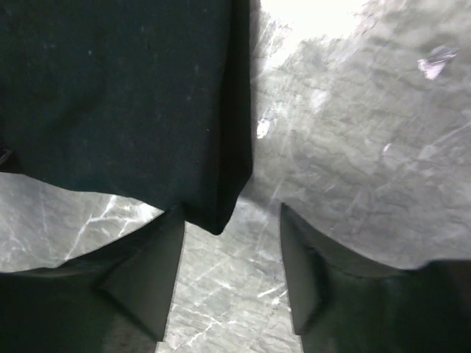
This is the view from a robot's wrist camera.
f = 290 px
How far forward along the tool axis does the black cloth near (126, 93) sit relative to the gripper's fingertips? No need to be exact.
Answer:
6 cm
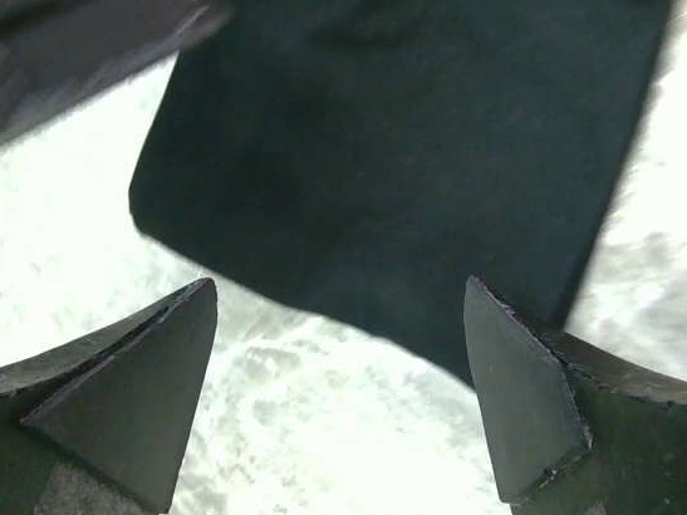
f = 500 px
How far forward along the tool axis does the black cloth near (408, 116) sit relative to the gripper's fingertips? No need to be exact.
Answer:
12 cm
